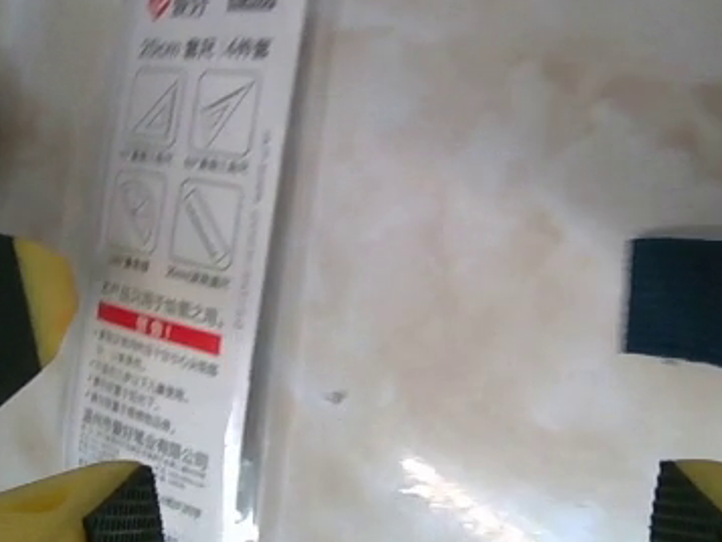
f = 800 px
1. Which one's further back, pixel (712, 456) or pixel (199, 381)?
pixel (199, 381)
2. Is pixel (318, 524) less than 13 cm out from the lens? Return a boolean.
False
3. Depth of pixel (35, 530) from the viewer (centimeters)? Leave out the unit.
7.7
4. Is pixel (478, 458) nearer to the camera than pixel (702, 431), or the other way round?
pixel (702, 431)
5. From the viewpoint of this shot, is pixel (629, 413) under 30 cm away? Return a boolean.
True
